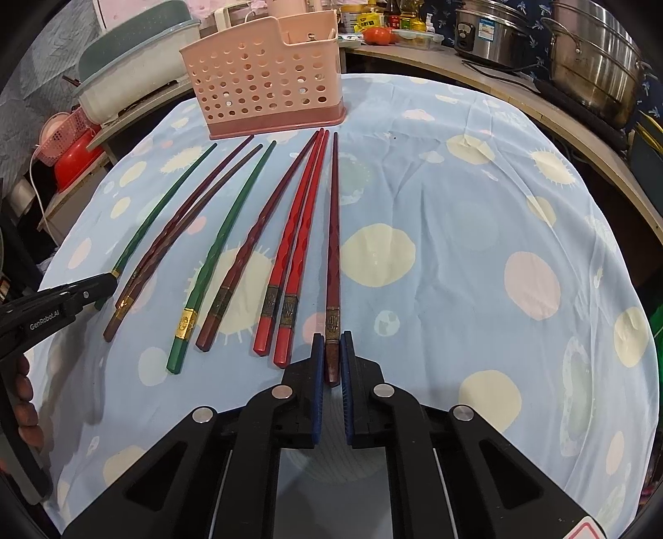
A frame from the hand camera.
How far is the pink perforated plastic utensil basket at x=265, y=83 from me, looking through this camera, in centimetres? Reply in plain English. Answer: The depth of the pink perforated plastic utensil basket at x=265, y=83 is 22 cm.
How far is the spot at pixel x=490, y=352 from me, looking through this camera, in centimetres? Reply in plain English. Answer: The depth of the spot at pixel x=490, y=352 is 11 cm.
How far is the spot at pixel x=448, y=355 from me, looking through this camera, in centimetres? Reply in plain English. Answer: The depth of the spot at pixel x=448, y=355 is 12 cm.
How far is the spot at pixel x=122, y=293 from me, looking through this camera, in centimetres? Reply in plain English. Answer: The depth of the spot at pixel x=122, y=293 is 16 cm.
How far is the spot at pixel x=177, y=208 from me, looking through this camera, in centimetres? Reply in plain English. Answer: The depth of the spot at pixel x=177, y=208 is 21 cm.
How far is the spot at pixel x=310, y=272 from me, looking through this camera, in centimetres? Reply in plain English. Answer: The depth of the spot at pixel x=310, y=272 is 15 cm.
